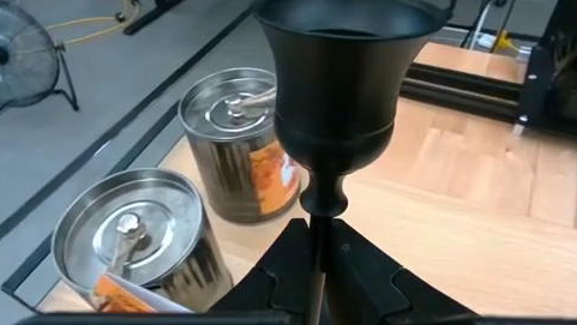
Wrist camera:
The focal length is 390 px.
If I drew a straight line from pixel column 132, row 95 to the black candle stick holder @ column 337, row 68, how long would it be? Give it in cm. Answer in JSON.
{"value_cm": 241.5}
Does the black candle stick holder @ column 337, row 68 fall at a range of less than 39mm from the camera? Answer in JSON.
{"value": false}
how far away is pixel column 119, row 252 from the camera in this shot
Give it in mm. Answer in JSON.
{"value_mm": 188}
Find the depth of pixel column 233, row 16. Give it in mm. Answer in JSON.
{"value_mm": 2857}
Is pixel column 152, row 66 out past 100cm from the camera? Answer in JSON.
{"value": true}
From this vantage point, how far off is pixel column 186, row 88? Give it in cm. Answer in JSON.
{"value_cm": 227.7}
